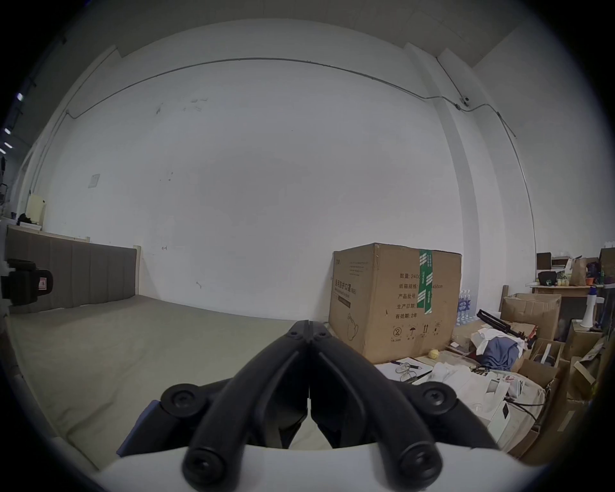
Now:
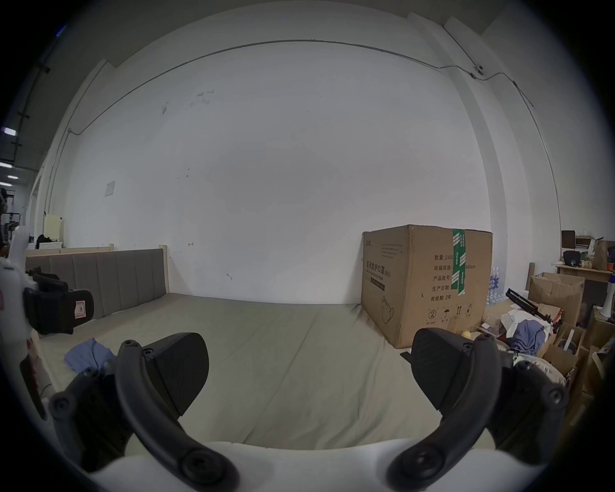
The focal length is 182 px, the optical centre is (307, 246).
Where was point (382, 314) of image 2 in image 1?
[347, 331]
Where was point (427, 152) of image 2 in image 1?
[404, 178]
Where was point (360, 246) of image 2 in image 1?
[330, 265]
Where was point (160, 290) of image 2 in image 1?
[130, 290]
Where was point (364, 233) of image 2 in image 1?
[334, 253]
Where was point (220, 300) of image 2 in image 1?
[188, 307]
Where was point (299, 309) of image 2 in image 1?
[265, 323]
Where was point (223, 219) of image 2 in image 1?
[198, 227]
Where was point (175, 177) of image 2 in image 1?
[157, 179]
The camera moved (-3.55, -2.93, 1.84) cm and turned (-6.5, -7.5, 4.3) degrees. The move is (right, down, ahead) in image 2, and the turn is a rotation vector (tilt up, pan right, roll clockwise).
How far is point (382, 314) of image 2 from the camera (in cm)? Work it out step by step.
In image 1: (347, 331)
Lens distortion: too large to triangulate
Depth ≈ 79.6 cm
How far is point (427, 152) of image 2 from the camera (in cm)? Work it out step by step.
In image 1: (404, 178)
Lens distortion: too large to triangulate
Depth ≈ 118.9 cm
